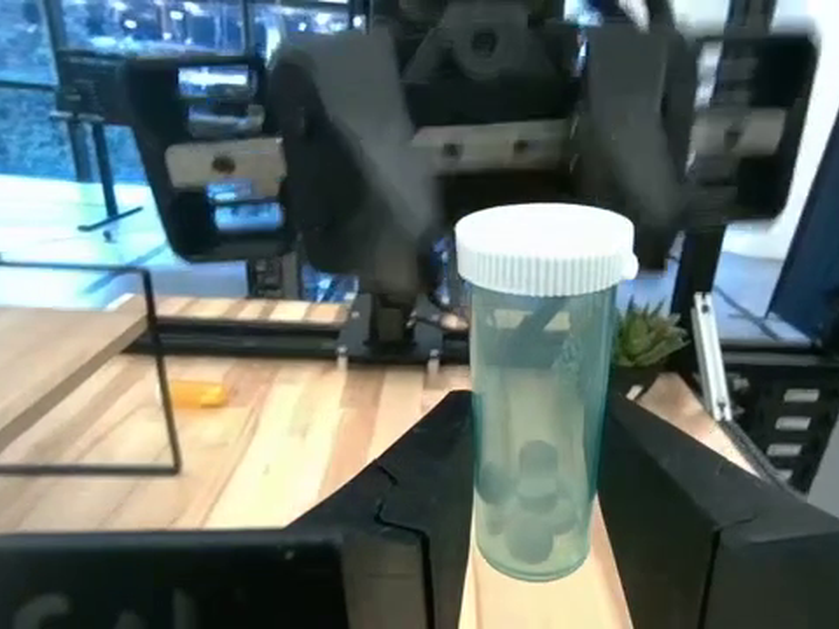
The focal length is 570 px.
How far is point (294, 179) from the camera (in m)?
0.140
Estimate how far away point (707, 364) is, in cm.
65.7
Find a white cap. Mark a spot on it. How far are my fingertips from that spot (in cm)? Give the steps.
Where the fingertips would meet: at (530, 419), depth ≈ 11.0 cm
White cap: at (539, 250), depth ≈ 8.2 cm
Forward = object depth - fingertip depth = 8.2 - 11.0 = -2.8 cm
Right of the fingertips ≈ -0.1 cm
Down from the fingertips ≈ -2.9 cm
Straight-line distance = √(forward² + right² + down²) = √((-2.8)² + (-0.1)² + (-2.9)²) = 4.0 cm
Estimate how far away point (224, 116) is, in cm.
15.3
